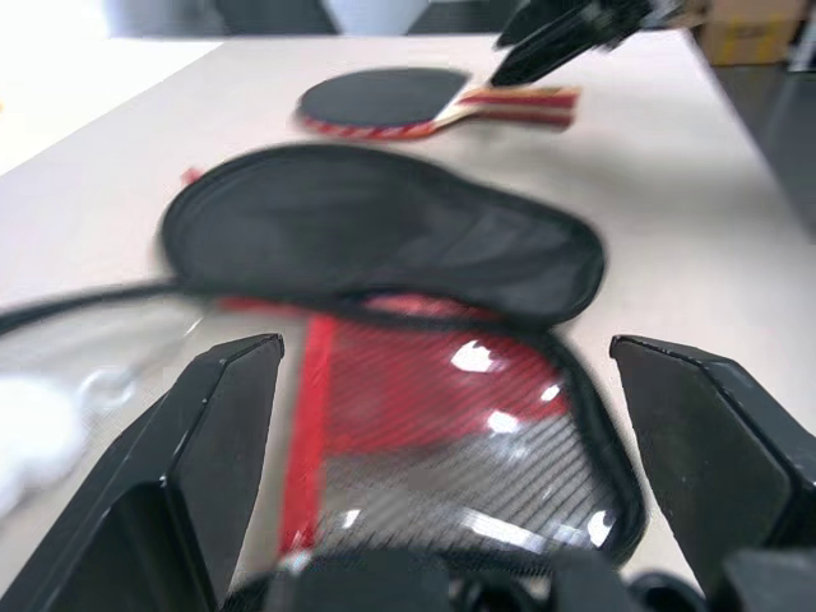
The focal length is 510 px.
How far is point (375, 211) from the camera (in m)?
0.319
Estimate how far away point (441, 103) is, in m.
0.442
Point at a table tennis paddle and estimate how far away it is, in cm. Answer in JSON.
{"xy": [384, 102], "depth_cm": 45.8}
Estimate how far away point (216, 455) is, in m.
0.069
